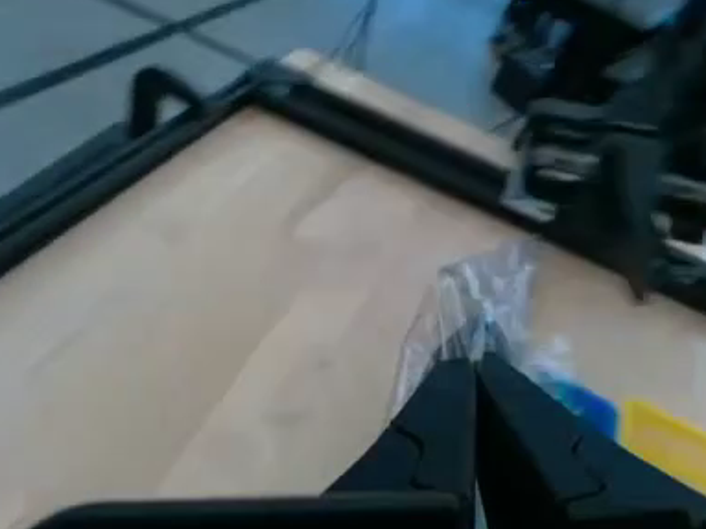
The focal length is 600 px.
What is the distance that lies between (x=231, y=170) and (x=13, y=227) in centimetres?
18.4

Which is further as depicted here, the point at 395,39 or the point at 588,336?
the point at 395,39

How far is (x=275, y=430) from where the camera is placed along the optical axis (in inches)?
14.06

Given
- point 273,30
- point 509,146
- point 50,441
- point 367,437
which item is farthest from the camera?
point 273,30

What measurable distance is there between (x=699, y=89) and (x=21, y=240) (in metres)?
0.399

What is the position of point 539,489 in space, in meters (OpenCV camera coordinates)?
(0.021, 0.025, 0.064)

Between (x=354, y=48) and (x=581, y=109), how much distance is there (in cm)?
276.4

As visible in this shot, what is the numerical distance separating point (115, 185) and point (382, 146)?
10.17 inches

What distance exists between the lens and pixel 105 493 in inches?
12.14

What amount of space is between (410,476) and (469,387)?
0.027 m

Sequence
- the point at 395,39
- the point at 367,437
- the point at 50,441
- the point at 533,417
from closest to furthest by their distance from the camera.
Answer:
the point at 533,417, the point at 50,441, the point at 367,437, the point at 395,39

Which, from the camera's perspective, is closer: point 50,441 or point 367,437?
point 50,441

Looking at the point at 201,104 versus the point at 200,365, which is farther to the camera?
the point at 201,104

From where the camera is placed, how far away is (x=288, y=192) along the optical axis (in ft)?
1.745

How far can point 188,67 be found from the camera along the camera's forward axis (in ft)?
7.773

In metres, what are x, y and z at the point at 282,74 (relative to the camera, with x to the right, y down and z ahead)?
(-0.073, -0.203, 0.649)

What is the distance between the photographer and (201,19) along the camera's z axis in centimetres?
270.3

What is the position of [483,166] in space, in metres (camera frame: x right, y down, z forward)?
(0.141, -0.105, 0.629)

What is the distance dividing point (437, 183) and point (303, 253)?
18.6cm

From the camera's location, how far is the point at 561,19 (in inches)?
35.37

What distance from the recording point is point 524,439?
0.071m

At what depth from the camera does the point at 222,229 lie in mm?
475

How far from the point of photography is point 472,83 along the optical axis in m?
2.947
